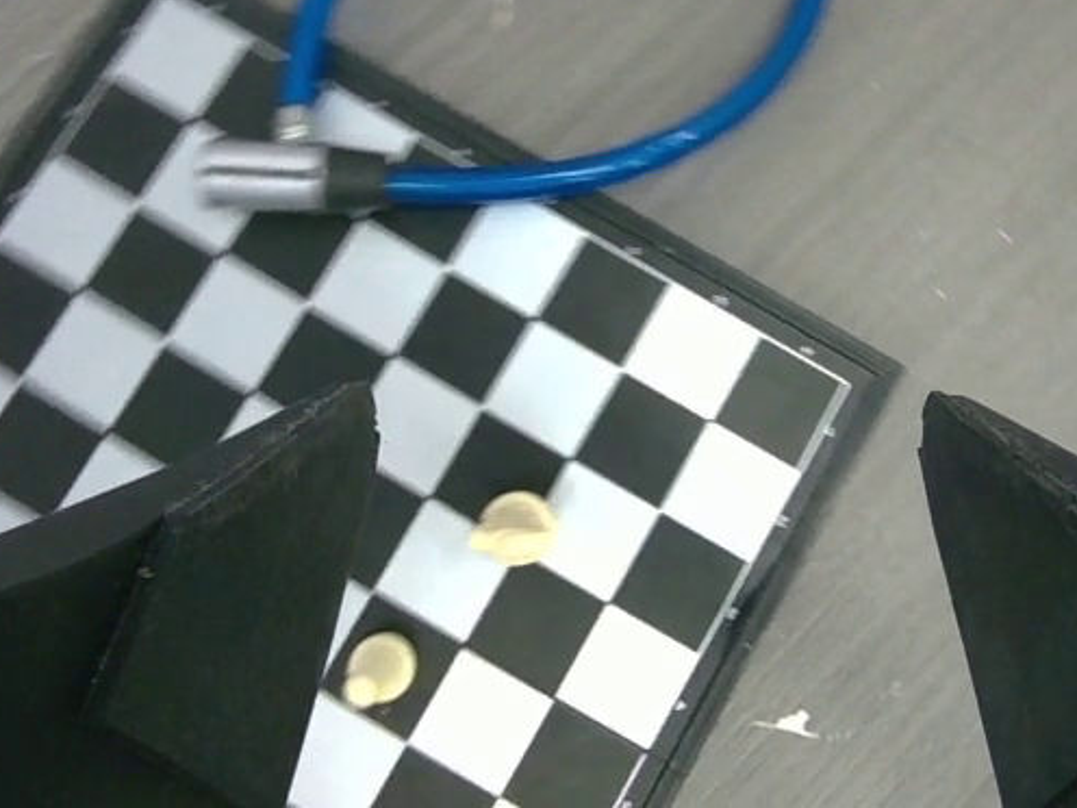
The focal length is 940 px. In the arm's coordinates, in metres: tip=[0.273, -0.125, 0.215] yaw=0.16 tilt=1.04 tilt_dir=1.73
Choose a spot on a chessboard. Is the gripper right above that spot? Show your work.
Chessboard: pixel (602, 379)
Spot straight below the gripper: (643, 427)
Error right in the picture ≈ -0.015 m
Error up in the picture ≈ 0.017 m
Picture right, in the arm's axes = (cos(yaw), sin(yaw)) = (cos(0.16), sin(0.16)) = (0.987, 0.159)
Picture up, in the arm's axes = (-sin(yaw), cos(yaw)) = (-0.159, 0.987)
Move = error right · picture right + error up · picture up = -0.015 · (0.987, 0.159) + 0.017 · (-0.159, 0.987) = (-0.018, 0.014) m
New position = tip + move = (0.273, -0.125) + (-0.018, 0.014) = (0.255, -0.111) m
Length of the move = √((-0.018)² + 0.014²) = 0.023 m
Lined up (within 0.02 m)? 0.023 ≥ 0.02, so no
